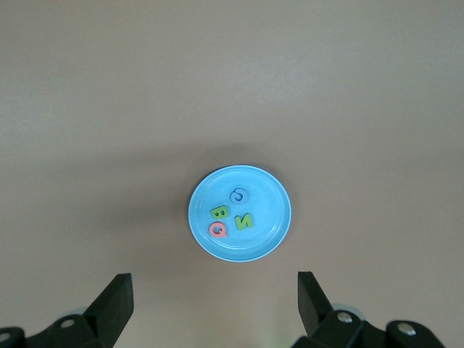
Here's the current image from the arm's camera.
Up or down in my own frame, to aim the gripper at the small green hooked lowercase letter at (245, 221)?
down
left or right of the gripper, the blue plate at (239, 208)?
right
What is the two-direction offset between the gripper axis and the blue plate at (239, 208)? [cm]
right by 2.6 cm, down by 5.2 cm
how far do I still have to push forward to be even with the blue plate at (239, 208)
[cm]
about 39.0 cm
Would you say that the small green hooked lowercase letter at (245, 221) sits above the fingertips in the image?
yes
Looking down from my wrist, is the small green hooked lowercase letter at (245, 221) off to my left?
no
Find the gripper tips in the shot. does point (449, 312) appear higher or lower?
lower
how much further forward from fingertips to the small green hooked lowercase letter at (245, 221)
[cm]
about 38.6 cm
